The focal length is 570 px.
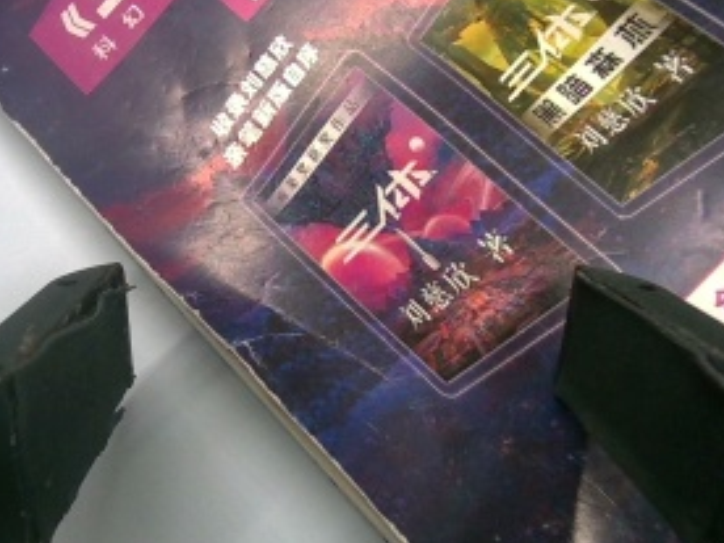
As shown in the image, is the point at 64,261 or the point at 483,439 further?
the point at 64,261

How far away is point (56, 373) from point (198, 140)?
0.172 feet

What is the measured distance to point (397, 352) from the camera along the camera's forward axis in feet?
0.294

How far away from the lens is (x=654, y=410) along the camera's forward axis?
0.072m

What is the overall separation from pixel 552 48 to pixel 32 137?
0.105 meters

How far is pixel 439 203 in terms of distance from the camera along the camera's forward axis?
10.2 centimetres

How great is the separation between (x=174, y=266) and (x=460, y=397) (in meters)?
0.050

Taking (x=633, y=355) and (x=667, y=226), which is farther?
(x=667, y=226)

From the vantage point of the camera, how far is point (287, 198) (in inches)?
3.82

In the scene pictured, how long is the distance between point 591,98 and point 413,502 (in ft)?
0.254

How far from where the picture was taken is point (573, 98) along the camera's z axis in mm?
109

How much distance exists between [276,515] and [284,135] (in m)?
0.065

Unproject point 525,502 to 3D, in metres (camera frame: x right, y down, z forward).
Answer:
(0.023, 0.033, 0.084)

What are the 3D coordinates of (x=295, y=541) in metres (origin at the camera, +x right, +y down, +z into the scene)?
(-0.011, 0.044, 0.091)

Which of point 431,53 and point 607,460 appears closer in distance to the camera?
point 607,460

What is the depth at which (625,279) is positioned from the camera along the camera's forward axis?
8.3 cm

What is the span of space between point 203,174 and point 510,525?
2.90 inches

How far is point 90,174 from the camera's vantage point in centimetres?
9.9

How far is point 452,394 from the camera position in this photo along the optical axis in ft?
0.289

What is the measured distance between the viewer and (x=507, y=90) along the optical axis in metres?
0.110

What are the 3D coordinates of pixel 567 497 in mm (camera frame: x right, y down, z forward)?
(29, 32, 85)
